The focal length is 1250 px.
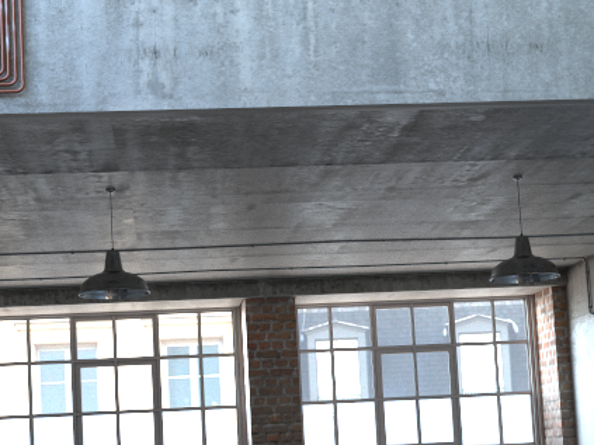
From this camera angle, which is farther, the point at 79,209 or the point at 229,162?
the point at 79,209

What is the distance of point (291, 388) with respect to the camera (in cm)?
1347

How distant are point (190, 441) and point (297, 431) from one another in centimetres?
139

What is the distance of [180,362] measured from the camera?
1417 cm

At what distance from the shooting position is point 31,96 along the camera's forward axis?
17.2 ft

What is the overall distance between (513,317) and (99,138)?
974 centimetres

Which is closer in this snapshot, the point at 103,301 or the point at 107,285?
the point at 107,285

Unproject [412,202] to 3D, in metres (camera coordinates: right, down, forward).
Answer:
(0.91, -0.15, 9.92)

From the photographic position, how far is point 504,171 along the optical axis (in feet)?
29.6

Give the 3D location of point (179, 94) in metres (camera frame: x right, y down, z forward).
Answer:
(-0.50, -0.54, 5.32)

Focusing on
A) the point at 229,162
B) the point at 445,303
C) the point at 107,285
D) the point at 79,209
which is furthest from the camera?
the point at 445,303

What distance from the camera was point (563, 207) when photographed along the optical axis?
10.4 metres

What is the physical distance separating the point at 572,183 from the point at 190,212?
2943mm

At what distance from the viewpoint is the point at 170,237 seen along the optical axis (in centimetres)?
1084

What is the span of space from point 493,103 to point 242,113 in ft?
3.58

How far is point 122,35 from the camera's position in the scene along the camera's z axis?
5.35m

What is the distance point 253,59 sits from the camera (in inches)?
212

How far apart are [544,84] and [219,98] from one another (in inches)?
55.5

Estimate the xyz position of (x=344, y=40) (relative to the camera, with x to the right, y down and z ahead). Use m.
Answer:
(0.20, -0.78, 5.44)

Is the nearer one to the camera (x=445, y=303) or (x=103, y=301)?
(x=103, y=301)

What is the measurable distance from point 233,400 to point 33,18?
9.30m

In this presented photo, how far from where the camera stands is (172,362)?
1416 centimetres

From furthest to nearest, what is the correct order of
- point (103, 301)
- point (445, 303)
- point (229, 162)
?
point (445, 303)
point (103, 301)
point (229, 162)
